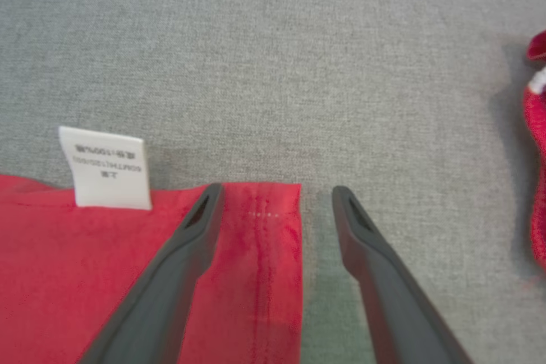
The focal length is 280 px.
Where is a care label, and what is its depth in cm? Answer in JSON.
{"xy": [106, 169], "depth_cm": 9.2}
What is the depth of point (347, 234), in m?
0.087
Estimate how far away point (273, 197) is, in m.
0.118
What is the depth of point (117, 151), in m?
0.086
